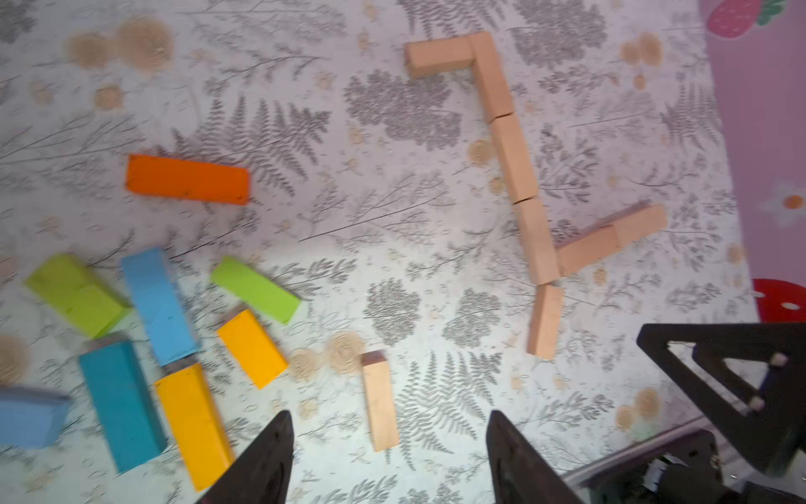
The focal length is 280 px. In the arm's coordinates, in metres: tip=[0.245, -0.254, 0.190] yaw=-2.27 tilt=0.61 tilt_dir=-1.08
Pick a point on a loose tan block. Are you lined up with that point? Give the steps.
Loose tan block: pixel (380, 402)
Where the gripper would land, going straight down: (345, 335)
Offset right in the image ≈ 0.033 m
Offset up in the image ≈ -0.056 m
Image right, in the arm's axes = (cos(yaw), sin(yaw)) = (cos(-2.27), sin(-2.27)) = (-0.644, -0.765)
Image up, in the arm's axes = (-sin(yaw), cos(yaw)) = (0.765, -0.644)
Move = offset right · image right + offset up · image up = 0.033 · (-0.644, -0.765) + (-0.056) · (0.765, -0.644) = (-0.064, 0.011) m
New position = tip + move = (0.245, -0.254) + (-0.064, 0.011) = (0.181, -0.243) m
Distance to move = √((-0.064)² + 0.011²) = 0.065 m
Lined up (within 0.02 m)? 0.065 ≥ 0.02, so no
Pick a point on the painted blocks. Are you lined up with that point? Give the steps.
Painted blocks: pixel (157, 315)
Where the gripper would land, going straight down: (345, 335)
Offset right in the image ≈ -0.149 m
Offset up in the image ≈ 0.024 m
Image right, in the arm's axes = (cos(yaw), sin(yaw)) = (cos(-2.27), sin(-2.27)) = (-0.644, -0.765)
Image up, in the arm's axes = (-sin(yaw), cos(yaw)) = (0.765, -0.644)
Move = offset right · image right + offset up · image up = -0.149 · (-0.644, -0.765) + 0.024 · (0.765, -0.644) = (0.114, 0.099) m
New position = tip + move = (0.245, -0.254) + (0.114, 0.099) = (0.359, -0.155) m
Distance to move = √(0.114² + 0.099²) = 0.151 m
Lined up (within 0.02 m)? 0.151 ≥ 0.02, so no
